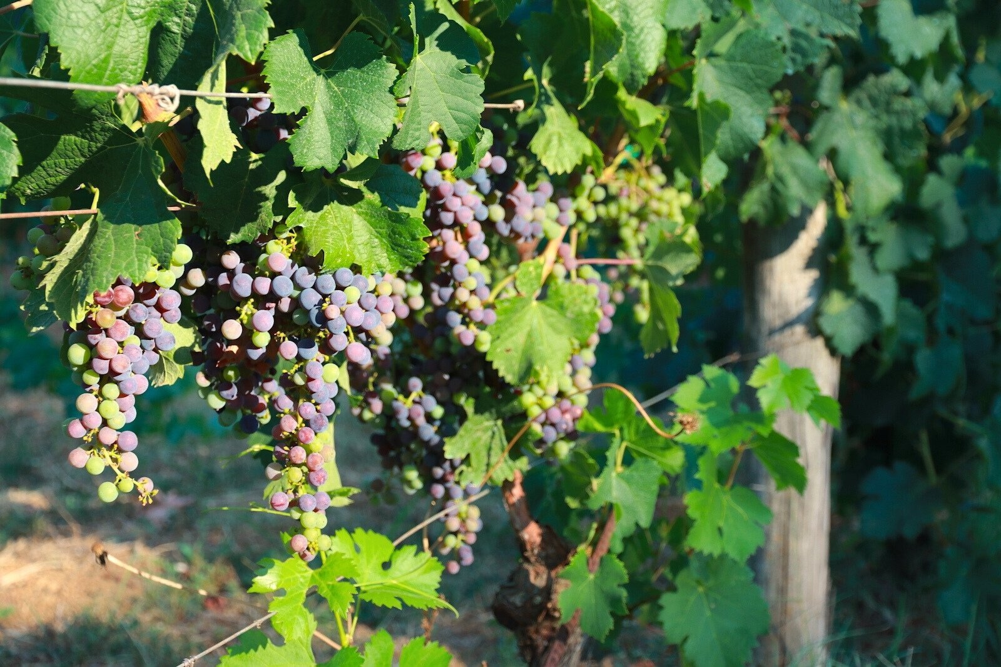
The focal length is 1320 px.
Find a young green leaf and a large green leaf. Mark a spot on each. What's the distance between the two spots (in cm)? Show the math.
Young green leaf: pixel (355, 229), depth: about 90.2 cm
Large green leaf: pixel (116, 232), depth: about 83.7 cm
Gap across the image: about 14.5 cm
Depth gap = 90.2 - 83.7 = 6.5 cm
Distance = sqrt(gap across the image^2 + depth gap^2) = sqrt(14.5^2 + 6.5^2) = 15.9 cm
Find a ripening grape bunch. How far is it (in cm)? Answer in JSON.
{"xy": [286, 359], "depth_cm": 92.8}
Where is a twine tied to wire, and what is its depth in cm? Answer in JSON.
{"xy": [153, 91], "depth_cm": 79.2}
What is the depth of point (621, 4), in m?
1.003
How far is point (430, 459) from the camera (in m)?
1.152
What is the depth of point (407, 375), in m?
1.141
